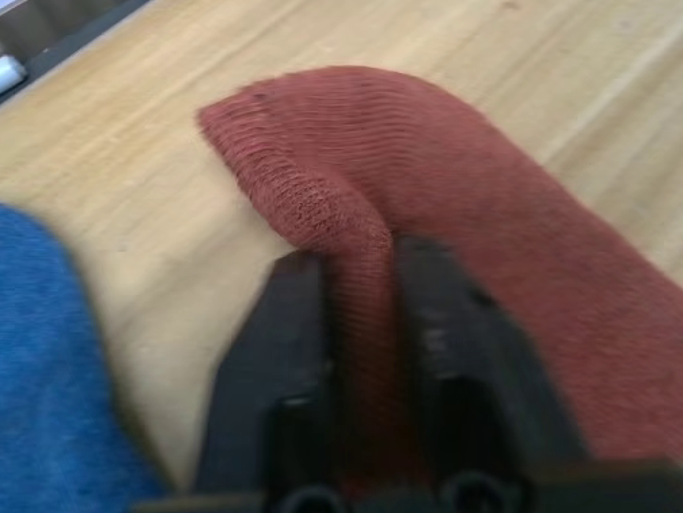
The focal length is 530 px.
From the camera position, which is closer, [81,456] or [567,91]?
[81,456]

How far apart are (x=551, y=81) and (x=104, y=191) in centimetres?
12.0

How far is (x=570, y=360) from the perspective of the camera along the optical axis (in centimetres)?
9.6

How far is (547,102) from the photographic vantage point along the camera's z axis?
13.8cm

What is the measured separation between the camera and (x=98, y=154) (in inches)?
5.47

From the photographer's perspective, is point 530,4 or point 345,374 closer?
point 345,374

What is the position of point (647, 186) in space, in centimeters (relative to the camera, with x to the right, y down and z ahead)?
(7.2, -1.7, 12.6)

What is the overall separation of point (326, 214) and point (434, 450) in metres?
0.045

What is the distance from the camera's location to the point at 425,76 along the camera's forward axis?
0.478 ft

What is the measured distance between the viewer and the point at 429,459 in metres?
0.073

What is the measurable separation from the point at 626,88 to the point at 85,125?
0.478ft

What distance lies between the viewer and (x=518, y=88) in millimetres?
141

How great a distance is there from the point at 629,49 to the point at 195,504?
0.495 ft

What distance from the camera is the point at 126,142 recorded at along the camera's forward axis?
0.458 ft

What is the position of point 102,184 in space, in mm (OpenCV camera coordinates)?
(-62, -18, 134)

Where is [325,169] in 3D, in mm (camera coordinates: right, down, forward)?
(-3, -17, 106)

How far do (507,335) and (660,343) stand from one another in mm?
39

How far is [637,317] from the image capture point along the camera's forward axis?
9.8cm

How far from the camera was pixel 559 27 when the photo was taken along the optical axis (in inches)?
5.83

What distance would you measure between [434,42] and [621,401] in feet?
0.346

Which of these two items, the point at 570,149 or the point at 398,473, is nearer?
the point at 398,473
